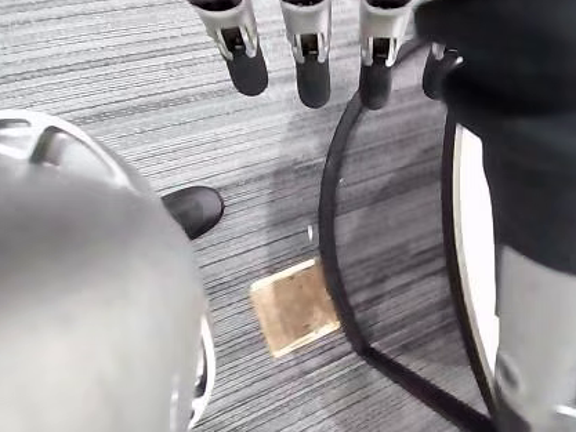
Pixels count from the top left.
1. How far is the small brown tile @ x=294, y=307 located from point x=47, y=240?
443 mm
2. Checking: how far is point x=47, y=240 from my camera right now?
163 mm
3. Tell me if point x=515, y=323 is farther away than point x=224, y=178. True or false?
False
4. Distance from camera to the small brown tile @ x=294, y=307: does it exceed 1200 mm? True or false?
False
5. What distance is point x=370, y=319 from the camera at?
606 mm
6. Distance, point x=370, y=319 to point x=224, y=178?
289 mm
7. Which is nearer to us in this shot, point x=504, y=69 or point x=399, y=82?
Point x=504, y=69
